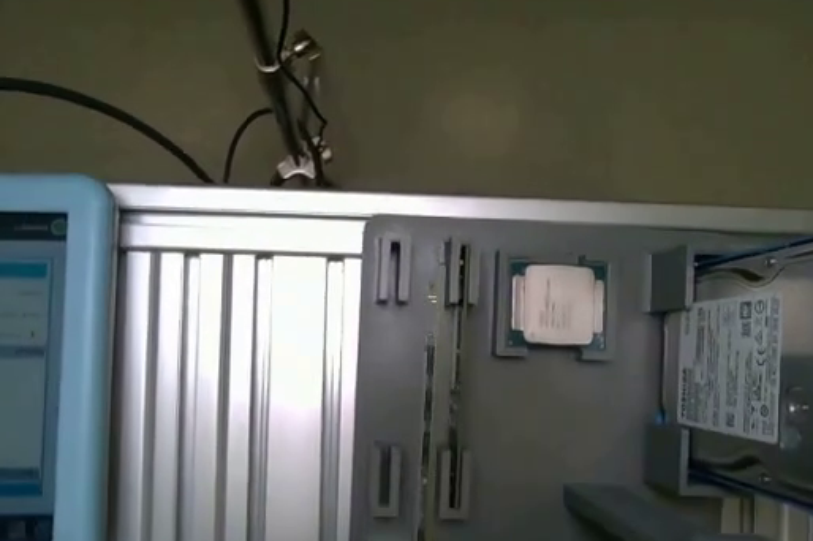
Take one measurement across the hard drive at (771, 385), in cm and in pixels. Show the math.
Real span ≈ 10.2 cm
Endpoints: (771, 250), (771, 494)
Span in pixels = 494 − 250 = 244 px
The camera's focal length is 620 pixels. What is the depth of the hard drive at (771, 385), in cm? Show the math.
Depth = focal length × real span ÷ span in pixels = 620 × 10.2 ÷ 244 = 25.9 cm
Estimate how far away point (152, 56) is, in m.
1.199
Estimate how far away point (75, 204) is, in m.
0.309
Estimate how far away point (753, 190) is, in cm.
123.8
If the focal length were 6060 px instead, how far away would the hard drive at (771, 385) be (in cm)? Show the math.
Depth = focal length × real span ÷ span in pixels = 6060 × 10.2 ÷ 244 = 253.3 cm
